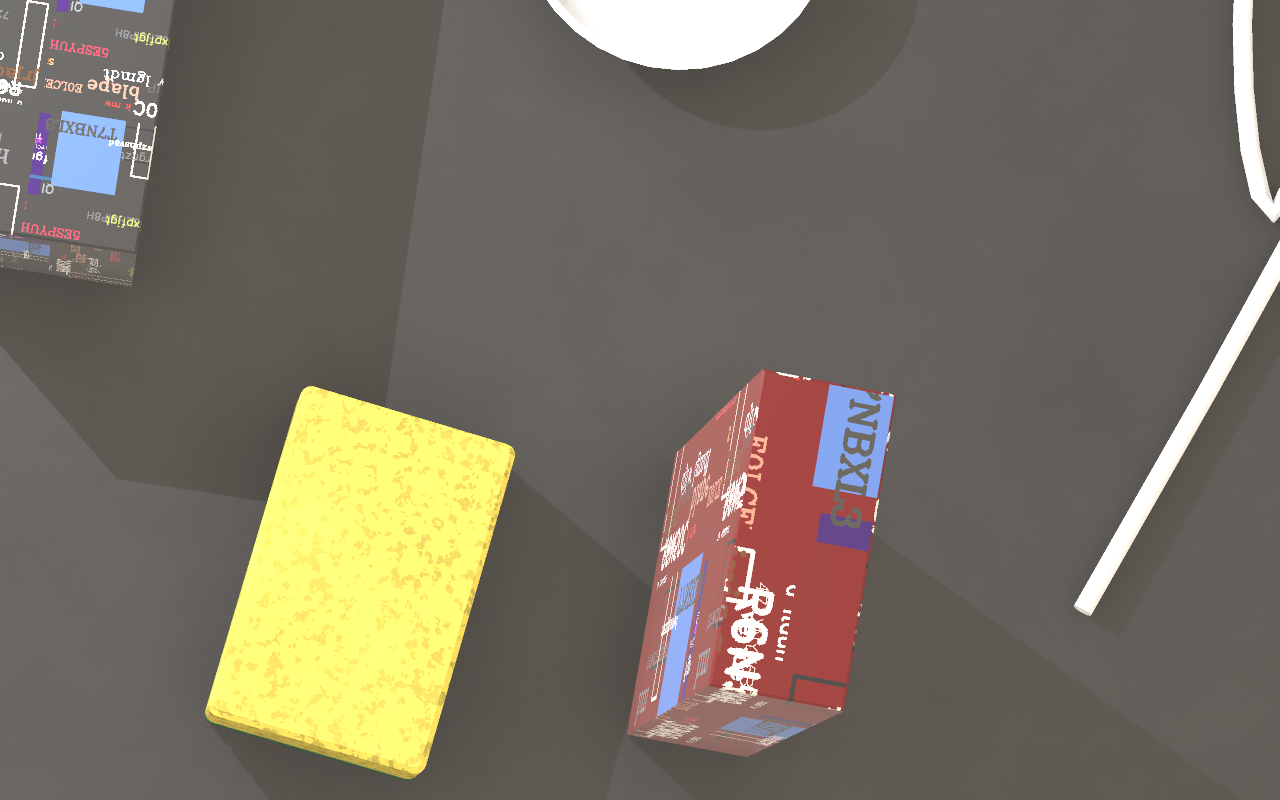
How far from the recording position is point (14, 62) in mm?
1561

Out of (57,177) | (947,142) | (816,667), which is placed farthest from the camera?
(947,142)

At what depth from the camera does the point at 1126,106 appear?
5.489 ft

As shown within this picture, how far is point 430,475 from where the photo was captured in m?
1.588

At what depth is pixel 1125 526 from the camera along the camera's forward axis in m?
1.646

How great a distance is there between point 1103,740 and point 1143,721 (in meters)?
0.015

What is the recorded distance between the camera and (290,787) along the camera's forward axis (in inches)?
63.13

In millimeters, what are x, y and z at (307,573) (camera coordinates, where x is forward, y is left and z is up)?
(1578, 107, -56)

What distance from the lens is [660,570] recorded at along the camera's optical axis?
161.3 cm

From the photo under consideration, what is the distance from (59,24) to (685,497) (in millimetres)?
251

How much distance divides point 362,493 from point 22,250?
0.135 m

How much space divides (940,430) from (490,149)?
0.178 meters

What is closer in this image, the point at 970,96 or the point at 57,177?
the point at 57,177

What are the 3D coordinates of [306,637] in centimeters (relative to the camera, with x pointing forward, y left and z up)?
(157.5, 10.7, -7.6)

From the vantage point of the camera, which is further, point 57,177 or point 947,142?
point 947,142

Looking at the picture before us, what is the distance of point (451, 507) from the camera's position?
5.207 feet

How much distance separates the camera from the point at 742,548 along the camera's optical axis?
4.722 feet
